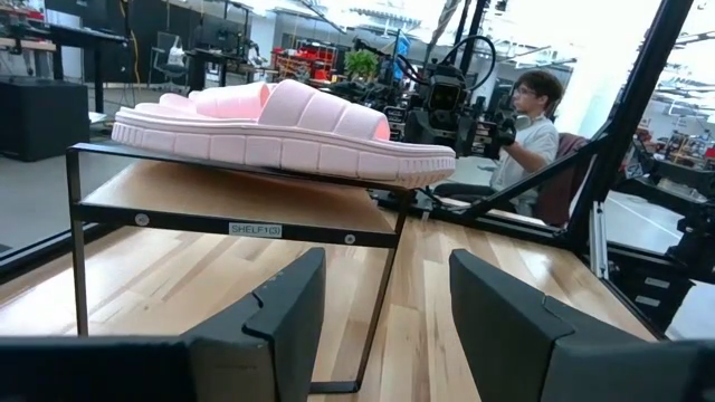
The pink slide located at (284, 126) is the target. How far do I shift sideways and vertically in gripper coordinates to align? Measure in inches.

left 2.2, up 0.9

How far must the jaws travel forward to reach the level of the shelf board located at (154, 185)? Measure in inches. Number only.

5.5

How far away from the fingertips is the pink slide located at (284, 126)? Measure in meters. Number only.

0.142

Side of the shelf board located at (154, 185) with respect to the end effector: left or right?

left

